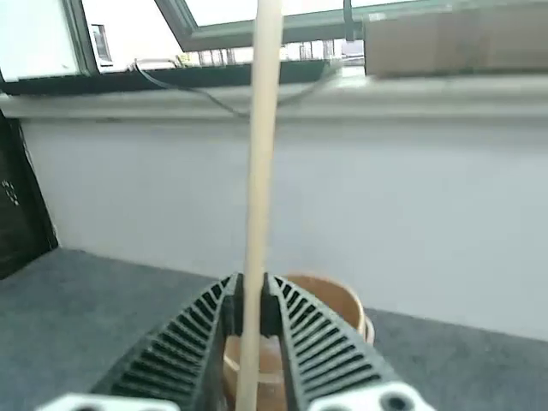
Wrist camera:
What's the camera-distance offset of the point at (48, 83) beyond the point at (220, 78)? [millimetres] 118 millimetres
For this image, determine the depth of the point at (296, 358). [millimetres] 90 millimetres
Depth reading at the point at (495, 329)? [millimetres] 432 millimetres
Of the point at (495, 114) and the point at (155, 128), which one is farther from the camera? the point at (155, 128)
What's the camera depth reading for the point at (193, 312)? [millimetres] 107 millimetres
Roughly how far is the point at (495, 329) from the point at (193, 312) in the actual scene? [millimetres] 430 millimetres
